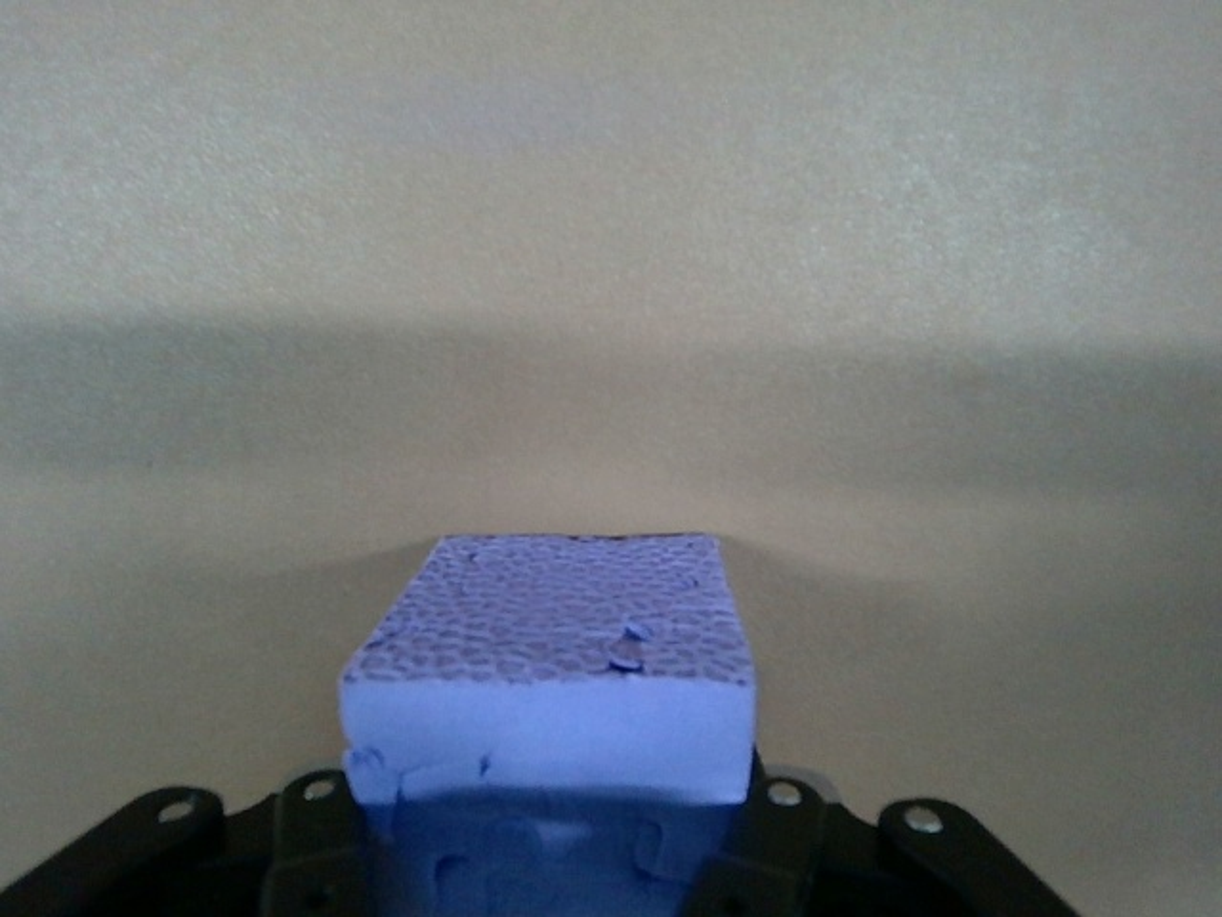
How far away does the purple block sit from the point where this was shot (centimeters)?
10.8
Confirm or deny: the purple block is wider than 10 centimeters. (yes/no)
no
